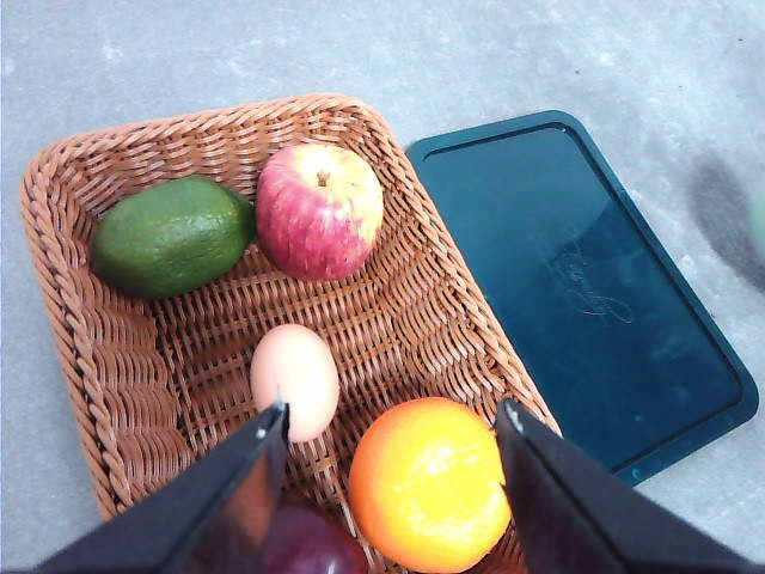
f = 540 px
* **the apple grip opening:** 68 millimetres.
* **shallower of the avocado and the dark purple fruit:** The dark purple fruit.
* **nearer of the egg and the tray:** The egg.
